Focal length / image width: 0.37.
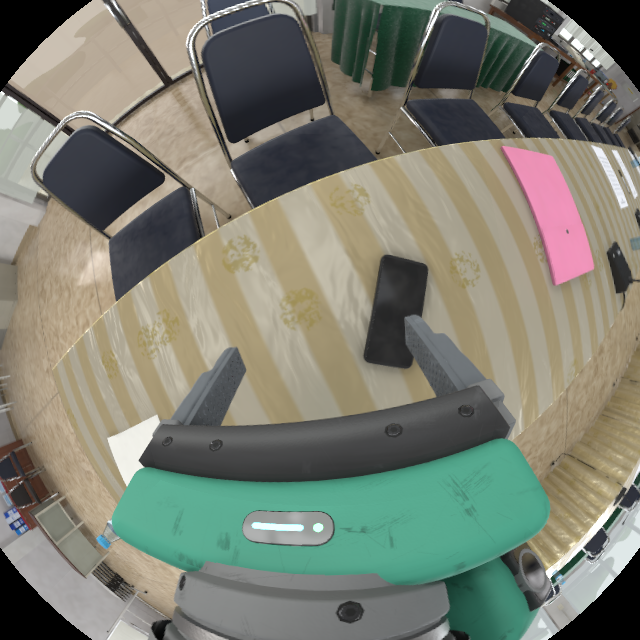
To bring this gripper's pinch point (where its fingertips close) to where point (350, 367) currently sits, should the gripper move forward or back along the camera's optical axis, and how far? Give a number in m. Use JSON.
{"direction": "forward", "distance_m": 0.177}

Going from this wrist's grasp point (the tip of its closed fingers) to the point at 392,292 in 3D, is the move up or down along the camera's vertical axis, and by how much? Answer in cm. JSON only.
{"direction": "up", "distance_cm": 5.5}

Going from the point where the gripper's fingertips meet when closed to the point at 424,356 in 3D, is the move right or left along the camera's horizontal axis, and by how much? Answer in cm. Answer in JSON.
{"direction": "right", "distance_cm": 5.3}

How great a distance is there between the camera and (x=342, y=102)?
1.055 metres

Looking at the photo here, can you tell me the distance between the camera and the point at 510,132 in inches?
40.01

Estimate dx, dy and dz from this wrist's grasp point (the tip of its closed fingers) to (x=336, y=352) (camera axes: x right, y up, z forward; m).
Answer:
(0.023, -0.029, 0.177)

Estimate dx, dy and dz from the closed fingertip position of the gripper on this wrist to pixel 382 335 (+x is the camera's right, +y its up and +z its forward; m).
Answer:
(0.086, -0.005, 0.166)

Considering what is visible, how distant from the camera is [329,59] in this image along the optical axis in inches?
41.24

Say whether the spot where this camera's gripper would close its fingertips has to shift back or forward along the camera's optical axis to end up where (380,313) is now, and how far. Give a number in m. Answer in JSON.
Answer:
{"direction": "forward", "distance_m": 0.165}

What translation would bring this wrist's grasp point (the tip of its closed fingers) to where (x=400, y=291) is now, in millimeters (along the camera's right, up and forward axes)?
(112, 57, 164)

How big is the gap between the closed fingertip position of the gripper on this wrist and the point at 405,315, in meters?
0.204

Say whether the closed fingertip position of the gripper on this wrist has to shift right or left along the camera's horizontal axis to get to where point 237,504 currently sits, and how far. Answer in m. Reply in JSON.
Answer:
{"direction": "left", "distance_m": 0.019}

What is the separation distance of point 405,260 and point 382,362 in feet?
0.486

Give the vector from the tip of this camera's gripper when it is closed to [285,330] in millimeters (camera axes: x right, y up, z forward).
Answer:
(-49, 2, 179)

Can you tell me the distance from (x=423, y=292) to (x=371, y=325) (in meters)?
0.091

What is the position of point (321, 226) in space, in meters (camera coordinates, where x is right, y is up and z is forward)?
(0.002, 0.136, 0.327)

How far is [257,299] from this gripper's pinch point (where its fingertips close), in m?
0.206

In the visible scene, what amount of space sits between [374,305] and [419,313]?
0.221 ft

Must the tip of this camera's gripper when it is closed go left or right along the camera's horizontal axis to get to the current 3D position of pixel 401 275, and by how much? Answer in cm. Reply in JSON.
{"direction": "right", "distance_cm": 11.4}

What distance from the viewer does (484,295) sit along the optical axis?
0.321 m
